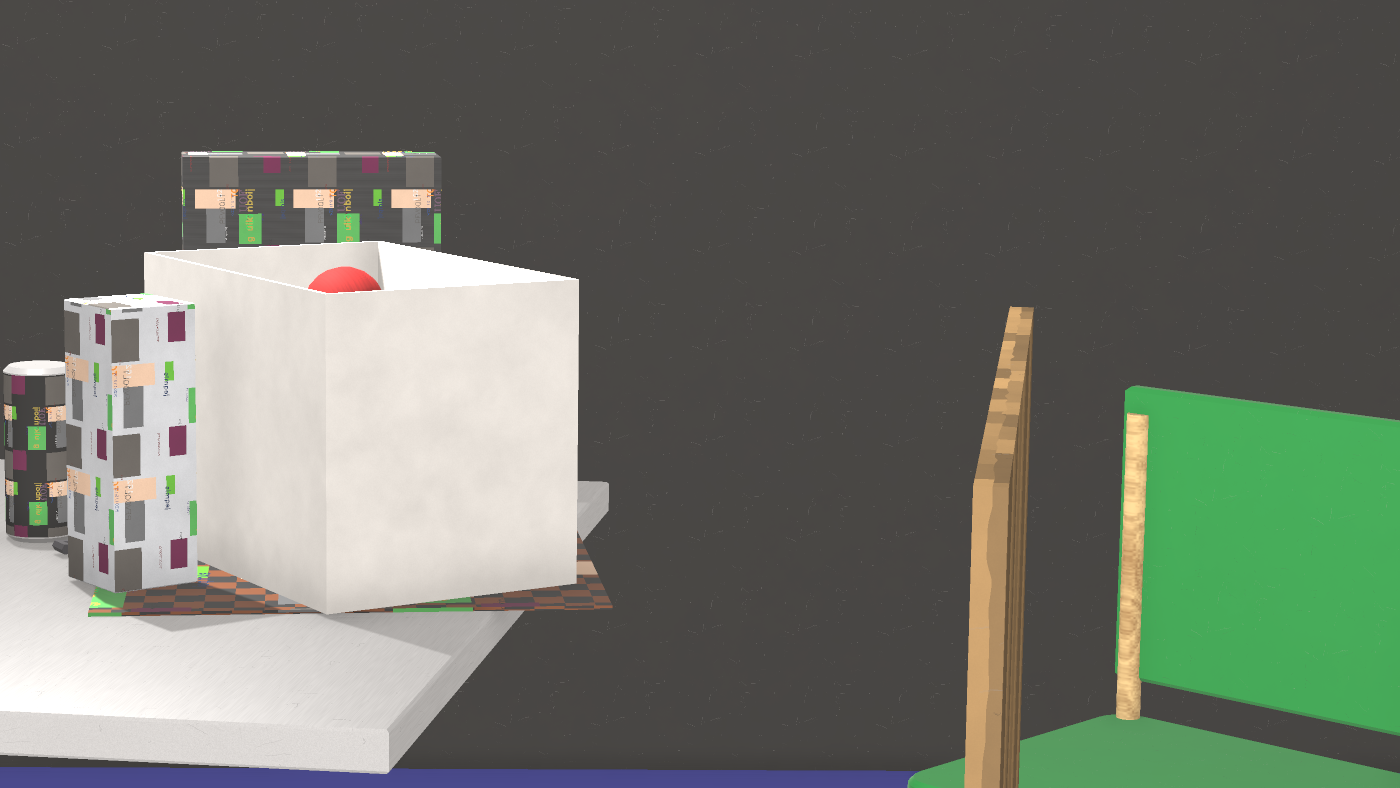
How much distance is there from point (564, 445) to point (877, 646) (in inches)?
112.47

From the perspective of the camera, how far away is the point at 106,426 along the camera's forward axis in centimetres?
210.3

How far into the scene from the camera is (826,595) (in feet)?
16.200

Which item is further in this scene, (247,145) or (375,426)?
(247,145)

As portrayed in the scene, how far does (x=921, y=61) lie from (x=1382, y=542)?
5.651 ft

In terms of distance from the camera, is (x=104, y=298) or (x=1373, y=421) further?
(x=1373, y=421)

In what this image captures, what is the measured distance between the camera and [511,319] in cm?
211.1

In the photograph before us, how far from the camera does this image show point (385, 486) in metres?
2.072

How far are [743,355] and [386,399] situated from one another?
282.5cm

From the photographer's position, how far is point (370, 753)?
1777mm

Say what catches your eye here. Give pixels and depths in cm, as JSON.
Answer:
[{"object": "can", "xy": [35, 451], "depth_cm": 228.3}]

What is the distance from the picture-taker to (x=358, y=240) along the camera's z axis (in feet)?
8.019

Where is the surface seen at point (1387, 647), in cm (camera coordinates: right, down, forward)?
(75.0, 27.7, 329.3)

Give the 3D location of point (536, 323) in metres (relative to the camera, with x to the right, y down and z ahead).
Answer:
(-0.115, -0.050, 2.122)

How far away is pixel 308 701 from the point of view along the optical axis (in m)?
1.837

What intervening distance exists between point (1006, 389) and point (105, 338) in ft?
2.047

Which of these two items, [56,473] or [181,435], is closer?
[181,435]

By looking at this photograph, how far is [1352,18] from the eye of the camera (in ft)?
15.842
